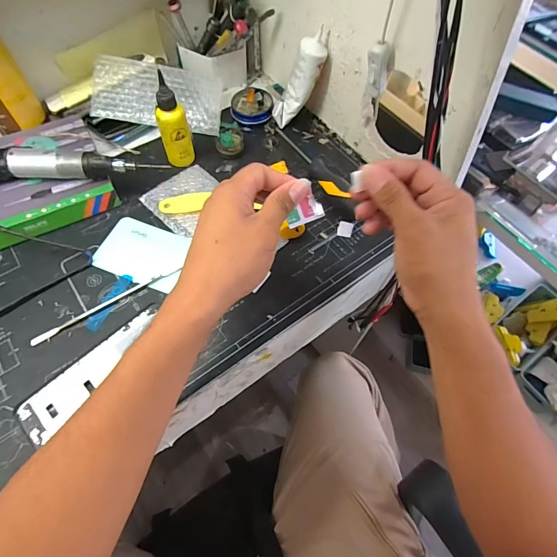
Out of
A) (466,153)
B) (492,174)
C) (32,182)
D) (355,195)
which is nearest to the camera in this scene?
(355,195)

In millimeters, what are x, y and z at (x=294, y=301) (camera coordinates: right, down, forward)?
(18, 25, 395)

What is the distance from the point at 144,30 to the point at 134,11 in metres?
0.03

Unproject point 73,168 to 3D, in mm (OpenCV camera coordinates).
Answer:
(-237, -127, 409)

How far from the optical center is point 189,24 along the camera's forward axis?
50.8 centimetres

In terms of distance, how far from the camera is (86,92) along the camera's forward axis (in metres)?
0.48

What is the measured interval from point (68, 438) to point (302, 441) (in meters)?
0.38

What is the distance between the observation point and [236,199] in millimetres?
275

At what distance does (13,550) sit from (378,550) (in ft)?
1.27

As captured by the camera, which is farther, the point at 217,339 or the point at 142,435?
the point at 217,339

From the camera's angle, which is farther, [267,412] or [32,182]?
[267,412]

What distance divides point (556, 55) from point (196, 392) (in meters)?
0.63

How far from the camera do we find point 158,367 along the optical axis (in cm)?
25.0

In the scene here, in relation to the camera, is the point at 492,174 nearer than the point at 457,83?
No

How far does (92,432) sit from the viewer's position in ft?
0.78

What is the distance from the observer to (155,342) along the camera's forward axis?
9.85 inches

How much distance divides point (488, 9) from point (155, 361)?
0.38 m

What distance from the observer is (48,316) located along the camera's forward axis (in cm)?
37.5

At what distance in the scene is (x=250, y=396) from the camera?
1.10 meters

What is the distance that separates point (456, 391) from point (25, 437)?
15.00 inches

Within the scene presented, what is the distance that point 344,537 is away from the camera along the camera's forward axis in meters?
0.43

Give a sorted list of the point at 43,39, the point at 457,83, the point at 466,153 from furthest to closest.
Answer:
the point at 43,39 > the point at 466,153 > the point at 457,83

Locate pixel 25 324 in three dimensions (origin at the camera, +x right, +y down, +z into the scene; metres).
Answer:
(-0.265, 0.049, 0.371)
